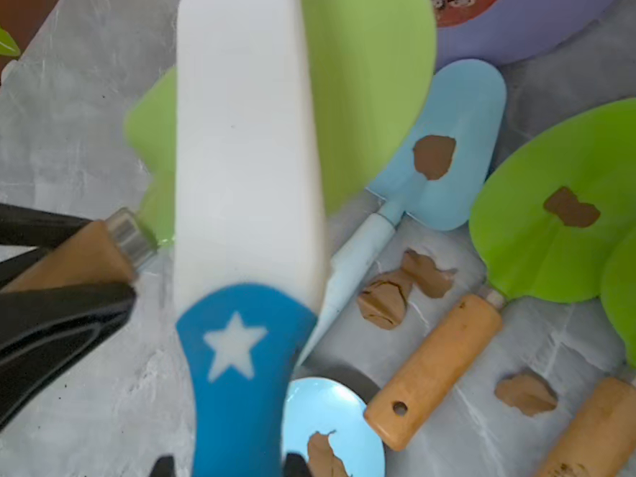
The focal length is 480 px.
Q: quick check: the spot at pixel (129, 57) or the spot at pixel (369, 308) closer to cam?
(A) the spot at pixel (369, 308)
(B) the spot at pixel (129, 57)
A: (A) the spot at pixel (369, 308)
Q: Compute the depth of the brush at (245, 115) in camera coordinates.
(A) 10.8 cm
(B) 21.2 cm
A: (A) 10.8 cm
Q: Distance of the spot at pixel (365, 42) from the lens?
(A) 8.4 cm
(B) 13.3 cm
A: (B) 13.3 cm
Q: How far away from the viewer does the spot at pixel (390, 281) sit?
(A) 19.3 cm
(B) 29.3 cm
(C) 44.5 cm
A: (B) 29.3 cm
Q: Is the spot at pixel (555, 170) nearer to the camera than the spot at pixel (212, 106), or the other way round?
(A) the spot at pixel (212, 106)
(B) the spot at pixel (555, 170)
A: (A) the spot at pixel (212, 106)
Q: Compute the depth of the spot at pixel (613, 280) in camera coordinates.
(A) 98.2 cm
(B) 191.5 cm
(C) 50.3 cm
(D) 25.8 cm
A: (D) 25.8 cm
